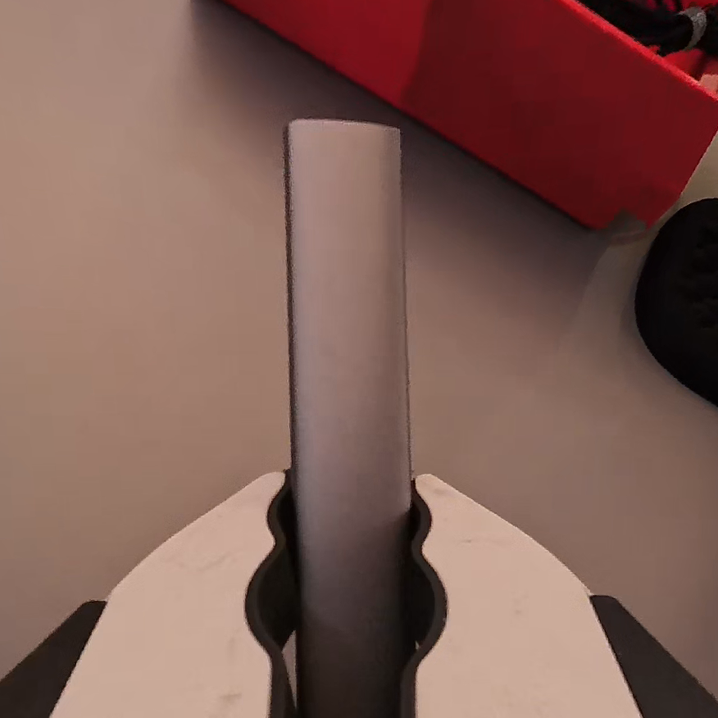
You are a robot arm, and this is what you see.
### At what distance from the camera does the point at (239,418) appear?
Around 313 mm.

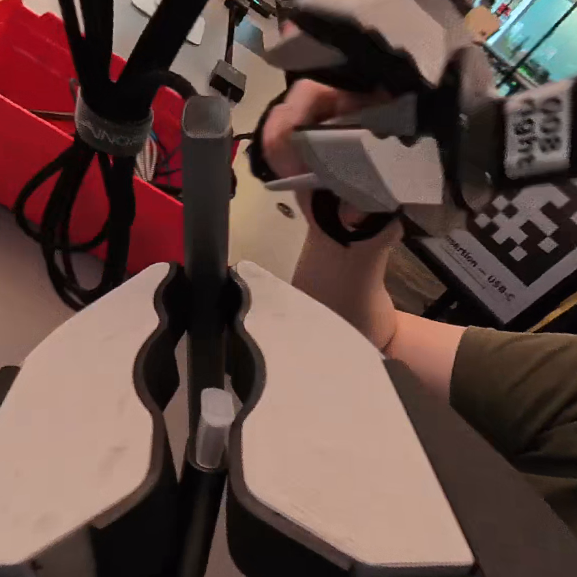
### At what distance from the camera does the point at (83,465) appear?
Around 72 mm.

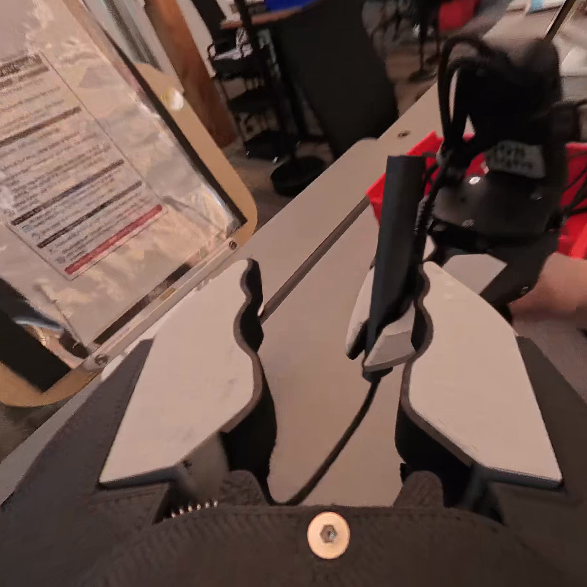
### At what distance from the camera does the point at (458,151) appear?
Around 202 mm.

